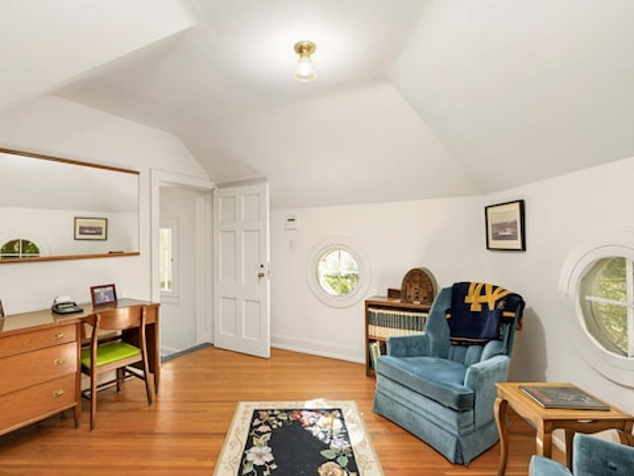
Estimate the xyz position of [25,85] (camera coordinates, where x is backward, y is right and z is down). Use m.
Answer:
(-1.57, -1.46, -0.76)

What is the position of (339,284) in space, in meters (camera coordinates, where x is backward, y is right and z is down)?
(-3.94, 0.25, 0.54)

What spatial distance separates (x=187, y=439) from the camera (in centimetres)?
212

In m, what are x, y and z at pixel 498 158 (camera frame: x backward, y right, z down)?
(-2.51, 1.30, -0.57)

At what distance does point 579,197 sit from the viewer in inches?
80.9

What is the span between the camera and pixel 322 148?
3.18m

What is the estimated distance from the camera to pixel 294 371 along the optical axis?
132 inches

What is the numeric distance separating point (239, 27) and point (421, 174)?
204 cm

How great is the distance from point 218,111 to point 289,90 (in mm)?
760

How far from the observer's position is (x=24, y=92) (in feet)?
5.28

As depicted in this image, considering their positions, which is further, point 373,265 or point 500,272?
point 373,265

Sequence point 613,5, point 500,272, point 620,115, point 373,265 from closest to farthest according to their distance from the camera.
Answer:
point 613,5 < point 620,115 < point 500,272 < point 373,265

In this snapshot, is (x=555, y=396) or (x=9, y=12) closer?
(x=9, y=12)

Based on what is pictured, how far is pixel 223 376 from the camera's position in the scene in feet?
10.3

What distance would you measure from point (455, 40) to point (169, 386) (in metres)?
3.30

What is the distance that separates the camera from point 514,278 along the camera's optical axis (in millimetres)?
2741

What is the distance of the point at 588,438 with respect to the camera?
1.32m

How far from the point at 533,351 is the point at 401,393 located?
1018 millimetres

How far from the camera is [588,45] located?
143cm

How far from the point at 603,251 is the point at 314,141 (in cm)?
222

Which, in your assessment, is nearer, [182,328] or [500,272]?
[500,272]

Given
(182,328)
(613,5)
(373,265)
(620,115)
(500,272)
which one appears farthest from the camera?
(182,328)

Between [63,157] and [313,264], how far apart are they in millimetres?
2625
